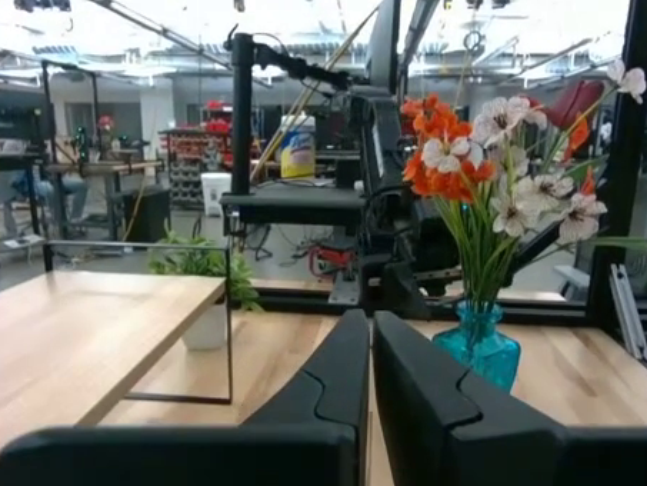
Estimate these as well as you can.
Is the spot at (x=614, y=325) in excess of 500 mm from the lens?
=> yes
What's the z-distance of the spot at (x=627, y=119) from the camera? Answer in a sentence.
=> Along the camera's viewing axis, the spot at (x=627, y=119) is 660 mm out.
What depth does the camera see the spot at (x=69, y=56) at? Answer in a sentence.
=> The range from the camera to the spot at (x=69, y=56) is 4263 mm.
Is the distance from the camera to the spot at (x=73, y=79) smaller than the distance from the camera to the spot at (x=166, y=285)?
=> no
Of the two, the spot at (x=493, y=353) and the spot at (x=182, y=23), which is closest to the camera? Answer in a sentence.
=> Comparing how far the spot at (x=493, y=353) and the spot at (x=182, y=23) are from the camera, the nearer is the spot at (x=493, y=353).
